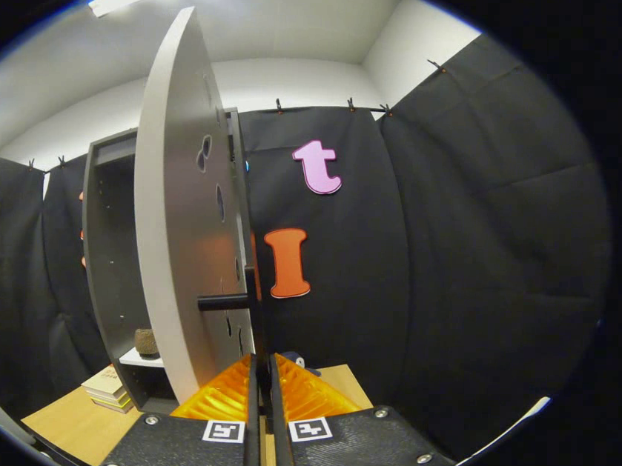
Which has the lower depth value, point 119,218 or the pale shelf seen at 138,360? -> pale shelf seen at 138,360
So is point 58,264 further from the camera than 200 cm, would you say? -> nope
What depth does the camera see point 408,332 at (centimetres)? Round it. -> 95
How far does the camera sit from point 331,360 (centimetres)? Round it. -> 92
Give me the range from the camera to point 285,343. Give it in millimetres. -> 925
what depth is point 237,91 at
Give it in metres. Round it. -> 1.14
